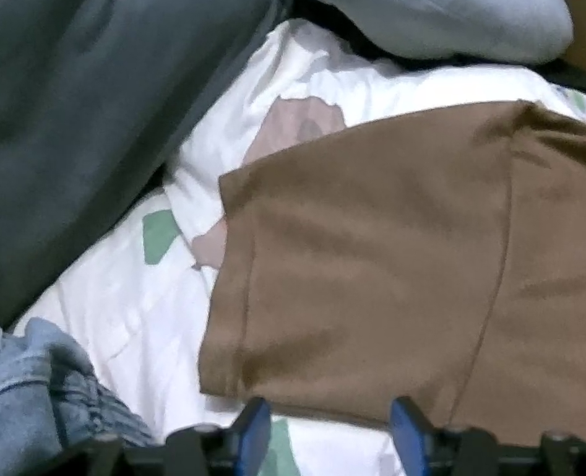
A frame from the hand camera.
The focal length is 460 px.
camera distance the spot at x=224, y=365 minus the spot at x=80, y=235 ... -11.0 cm
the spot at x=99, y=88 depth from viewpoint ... 28.4 cm
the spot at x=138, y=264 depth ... 29.1 cm
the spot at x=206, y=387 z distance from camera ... 19.0 cm
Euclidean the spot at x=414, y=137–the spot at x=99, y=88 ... 21.0 cm
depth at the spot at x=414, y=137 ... 26.9 cm
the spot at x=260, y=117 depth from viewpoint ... 32.1 cm
